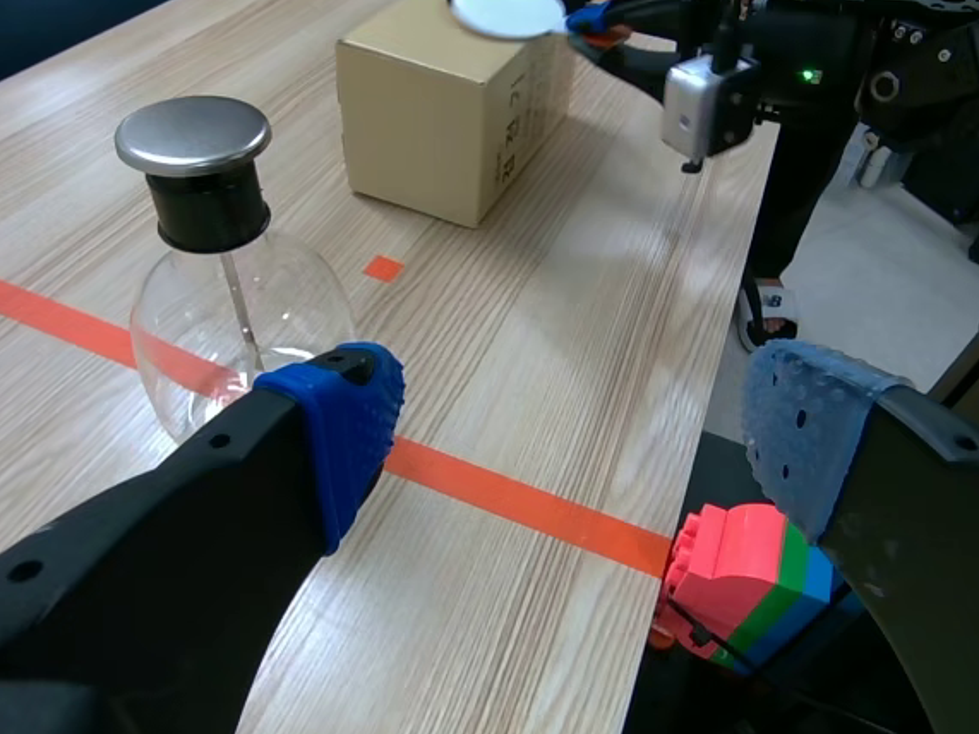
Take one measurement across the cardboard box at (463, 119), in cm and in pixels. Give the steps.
Real span ≈ 13.5 cm
Opposite edges: (364, 24), (519, 172)
Span in pixels = √((519 − 364)² + (172 − 24)²) = 214 px
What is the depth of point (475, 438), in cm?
33.3
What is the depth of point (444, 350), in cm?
37.1
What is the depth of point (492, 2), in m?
0.416
